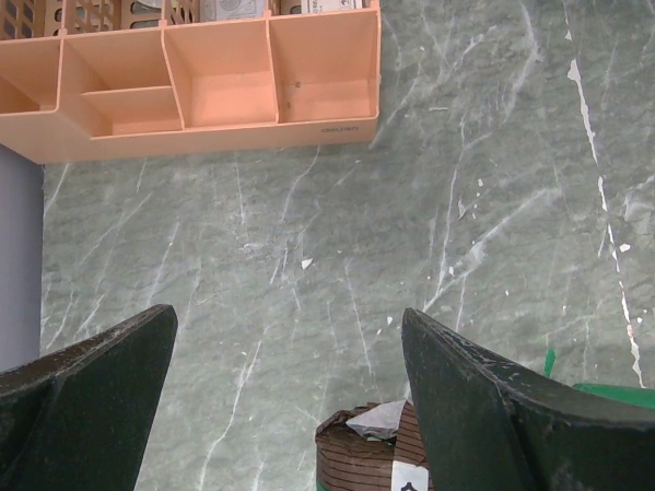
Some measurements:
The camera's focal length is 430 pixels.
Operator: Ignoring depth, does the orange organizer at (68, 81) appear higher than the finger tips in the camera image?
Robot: Yes.
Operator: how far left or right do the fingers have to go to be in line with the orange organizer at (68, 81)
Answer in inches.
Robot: Roughly 7.4 in left.
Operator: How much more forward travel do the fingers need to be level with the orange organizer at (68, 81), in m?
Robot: Looks like 0.238 m.
